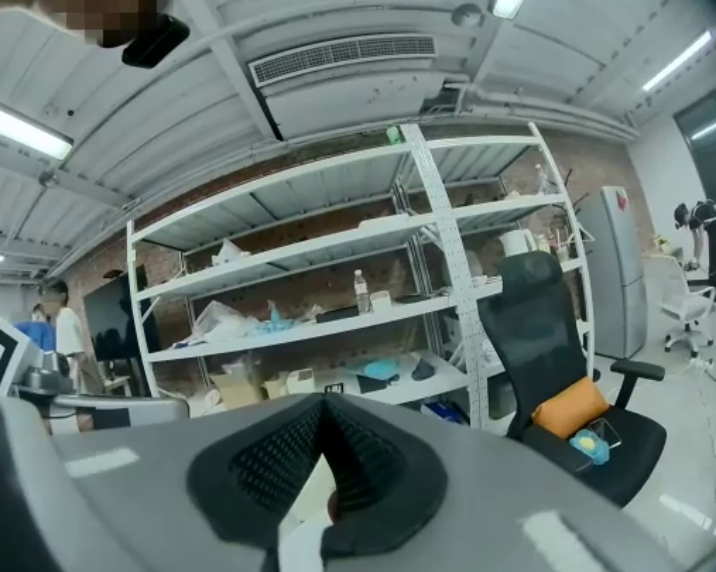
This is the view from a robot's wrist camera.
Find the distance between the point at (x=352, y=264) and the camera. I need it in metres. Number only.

1.580

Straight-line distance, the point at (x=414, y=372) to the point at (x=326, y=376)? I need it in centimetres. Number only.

57.1

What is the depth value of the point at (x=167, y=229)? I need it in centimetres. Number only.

102.0

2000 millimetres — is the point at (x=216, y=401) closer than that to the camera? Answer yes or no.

Yes

